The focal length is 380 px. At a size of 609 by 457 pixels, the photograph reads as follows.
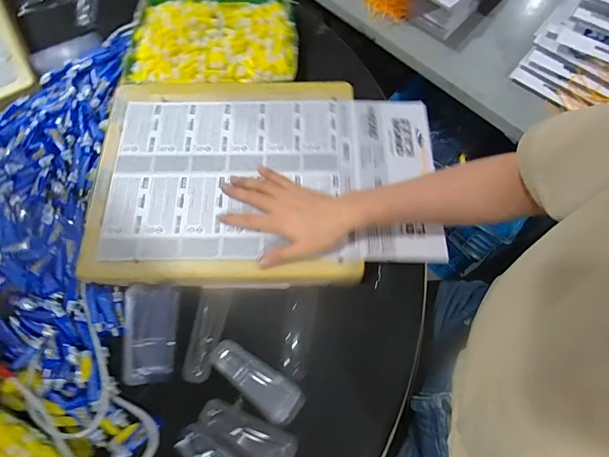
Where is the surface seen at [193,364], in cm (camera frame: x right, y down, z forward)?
(-13.0, 15.9, 44.3)

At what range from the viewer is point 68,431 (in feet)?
1.324

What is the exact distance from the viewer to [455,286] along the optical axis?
0.551 m

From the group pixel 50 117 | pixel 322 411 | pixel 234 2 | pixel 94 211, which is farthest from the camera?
pixel 234 2

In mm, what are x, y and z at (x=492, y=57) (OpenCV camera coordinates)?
(306, -278, 617)

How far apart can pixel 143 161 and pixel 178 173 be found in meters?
0.052

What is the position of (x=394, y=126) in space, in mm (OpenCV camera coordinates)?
(128, -145, 538)

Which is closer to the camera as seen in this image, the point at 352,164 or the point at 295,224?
the point at 295,224

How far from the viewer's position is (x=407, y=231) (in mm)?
470

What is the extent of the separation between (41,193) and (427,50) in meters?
0.615

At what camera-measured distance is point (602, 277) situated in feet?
0.734

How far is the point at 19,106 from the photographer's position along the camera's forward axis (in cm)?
55.8

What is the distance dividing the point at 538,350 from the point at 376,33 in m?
0.568

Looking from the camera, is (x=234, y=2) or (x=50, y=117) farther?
(x=234, y=2)

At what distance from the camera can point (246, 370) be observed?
0.436 metres

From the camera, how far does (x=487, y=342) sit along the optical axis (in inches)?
13.21

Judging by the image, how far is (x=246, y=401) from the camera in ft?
1.401

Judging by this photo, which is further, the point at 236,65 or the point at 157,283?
the point at 236,65

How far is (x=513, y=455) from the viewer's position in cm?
23.9

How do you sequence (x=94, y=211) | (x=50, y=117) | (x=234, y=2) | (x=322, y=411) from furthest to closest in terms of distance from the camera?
(x=234, y=2), (x=50, y=117), (x=94, y=211), (x=322, y=411)

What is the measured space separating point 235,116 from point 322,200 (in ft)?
0.658

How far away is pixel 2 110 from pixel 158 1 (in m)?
0.303

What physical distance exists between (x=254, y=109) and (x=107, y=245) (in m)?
0.270
